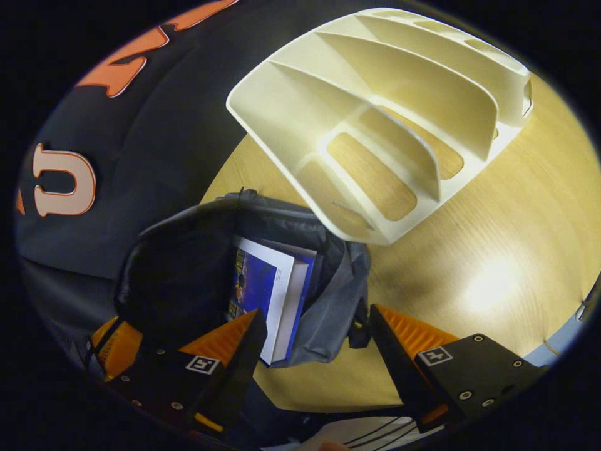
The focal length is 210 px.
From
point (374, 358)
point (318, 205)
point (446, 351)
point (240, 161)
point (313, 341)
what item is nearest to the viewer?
point (446, 351)

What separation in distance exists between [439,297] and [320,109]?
326mm

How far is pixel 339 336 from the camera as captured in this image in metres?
0.213

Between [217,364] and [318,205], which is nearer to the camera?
[217,364]

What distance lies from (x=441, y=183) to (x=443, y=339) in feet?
0.625

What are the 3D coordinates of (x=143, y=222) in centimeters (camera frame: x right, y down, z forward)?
(-46.9, -1.4, 45.9)

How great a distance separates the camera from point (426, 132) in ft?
0.653

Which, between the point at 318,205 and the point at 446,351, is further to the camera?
the point at 318,205

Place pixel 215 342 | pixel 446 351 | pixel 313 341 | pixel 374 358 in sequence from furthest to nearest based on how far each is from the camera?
pixel 313 341 > pixel 374 358 > pixel 215 342 > pixel 446 351

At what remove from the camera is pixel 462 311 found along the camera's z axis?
145 mm

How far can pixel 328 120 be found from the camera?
27.9 centimetres

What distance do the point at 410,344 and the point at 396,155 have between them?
0.238m

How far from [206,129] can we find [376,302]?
54.9 cm

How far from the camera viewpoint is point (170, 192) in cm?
47.1

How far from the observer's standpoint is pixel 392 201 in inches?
8.89

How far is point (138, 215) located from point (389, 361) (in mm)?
642

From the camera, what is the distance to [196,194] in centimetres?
53.3

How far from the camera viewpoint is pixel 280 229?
29.8 cm

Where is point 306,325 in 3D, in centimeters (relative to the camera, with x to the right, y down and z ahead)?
(0.7, 15.3, 24.0)

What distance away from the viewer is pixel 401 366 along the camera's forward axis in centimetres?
6.6

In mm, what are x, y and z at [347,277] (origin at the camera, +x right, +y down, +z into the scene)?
(53, 66, 214)

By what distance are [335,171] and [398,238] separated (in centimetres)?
14.6

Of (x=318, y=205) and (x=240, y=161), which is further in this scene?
(x=240, y=161)
